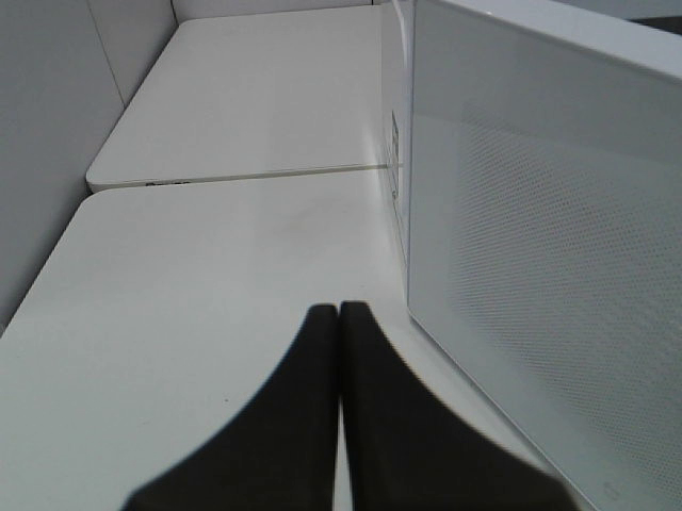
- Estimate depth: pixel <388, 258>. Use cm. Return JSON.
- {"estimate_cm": 48.2}
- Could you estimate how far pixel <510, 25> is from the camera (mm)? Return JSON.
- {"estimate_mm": 210}
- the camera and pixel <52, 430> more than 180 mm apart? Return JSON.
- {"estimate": true}
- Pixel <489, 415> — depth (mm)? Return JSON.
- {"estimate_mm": 353}
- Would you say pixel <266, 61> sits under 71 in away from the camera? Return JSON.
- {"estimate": true}
